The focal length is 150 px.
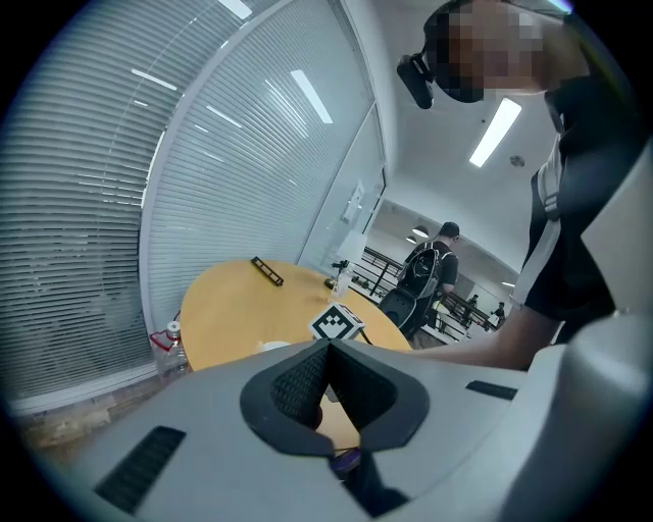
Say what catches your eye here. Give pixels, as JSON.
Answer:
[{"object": "small bottle", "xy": [170, 345]}]

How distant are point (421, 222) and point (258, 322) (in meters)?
4.570

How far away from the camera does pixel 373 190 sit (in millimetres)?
2333

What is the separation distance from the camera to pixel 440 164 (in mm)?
2106

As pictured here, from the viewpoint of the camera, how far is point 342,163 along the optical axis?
46.52 inches

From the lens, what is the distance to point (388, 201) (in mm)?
2903

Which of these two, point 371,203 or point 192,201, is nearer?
point 192,201

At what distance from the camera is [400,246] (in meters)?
4.134

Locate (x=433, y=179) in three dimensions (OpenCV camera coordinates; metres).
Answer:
(2.087, -1.613, 2.481)

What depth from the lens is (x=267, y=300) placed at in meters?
0.552

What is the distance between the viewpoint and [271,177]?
722 mm

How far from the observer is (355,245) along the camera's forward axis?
2.915 feet

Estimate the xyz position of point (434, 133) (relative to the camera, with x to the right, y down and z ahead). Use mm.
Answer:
(1604, -1934, 1628)

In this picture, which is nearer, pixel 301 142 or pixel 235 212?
pixel 235 212

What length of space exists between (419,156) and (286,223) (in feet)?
9.229

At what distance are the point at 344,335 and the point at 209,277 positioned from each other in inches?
21.34

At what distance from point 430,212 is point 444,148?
3.927 feet

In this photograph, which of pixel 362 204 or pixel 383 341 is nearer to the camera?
pixel 383 341
